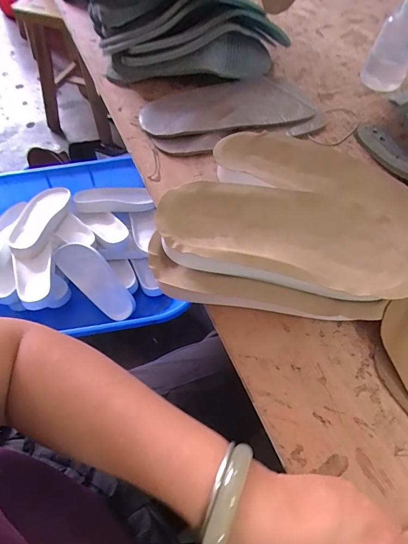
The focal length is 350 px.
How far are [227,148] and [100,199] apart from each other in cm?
63.8

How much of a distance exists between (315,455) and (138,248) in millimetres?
743

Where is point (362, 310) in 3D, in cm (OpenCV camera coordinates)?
(15.1, 3.7, 33.8)

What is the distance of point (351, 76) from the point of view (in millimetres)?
586

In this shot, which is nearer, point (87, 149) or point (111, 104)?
point (111, 104)

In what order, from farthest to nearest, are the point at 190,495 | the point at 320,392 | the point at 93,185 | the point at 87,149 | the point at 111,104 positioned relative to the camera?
1. the point at 87,149
2. the point at 93,185
3. the point at 111,104
4. the point at 320,392
5. the point at 190,495

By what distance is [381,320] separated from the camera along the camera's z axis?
33.6 centimetres

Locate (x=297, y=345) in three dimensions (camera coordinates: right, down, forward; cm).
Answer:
(9.1, 7.1, 34.4)

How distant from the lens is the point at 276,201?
0.359m

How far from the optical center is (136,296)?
36.86 inches

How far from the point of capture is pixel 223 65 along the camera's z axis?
53.4 cm

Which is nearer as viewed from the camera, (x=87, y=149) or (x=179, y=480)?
(x=179, y=480)

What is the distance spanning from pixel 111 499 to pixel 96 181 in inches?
34.82

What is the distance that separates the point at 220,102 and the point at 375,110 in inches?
9.25

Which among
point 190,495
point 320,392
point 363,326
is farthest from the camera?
point 363,326

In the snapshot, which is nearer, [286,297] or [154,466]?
[154,466]

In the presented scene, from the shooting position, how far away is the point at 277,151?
44.4cm

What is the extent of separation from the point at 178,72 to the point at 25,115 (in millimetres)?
1579

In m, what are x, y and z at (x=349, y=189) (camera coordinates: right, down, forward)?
(0.175, -0.099, 0.427)

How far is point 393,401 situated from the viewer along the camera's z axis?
320 millimetres

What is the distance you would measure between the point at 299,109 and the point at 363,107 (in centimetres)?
10.8

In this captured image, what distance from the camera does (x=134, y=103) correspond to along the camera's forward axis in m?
0.523

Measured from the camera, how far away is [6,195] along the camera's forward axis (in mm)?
1009
